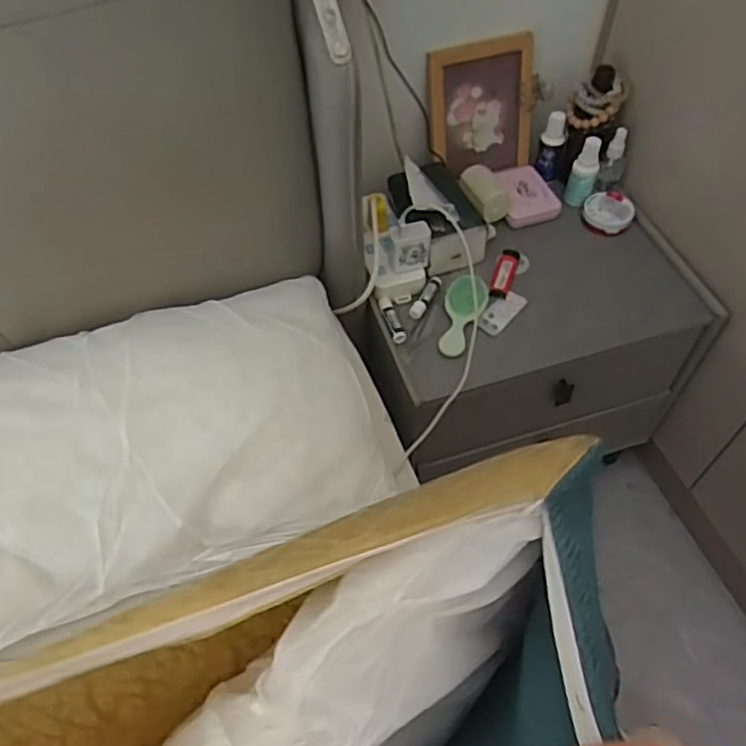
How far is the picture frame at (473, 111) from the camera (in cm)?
92.2
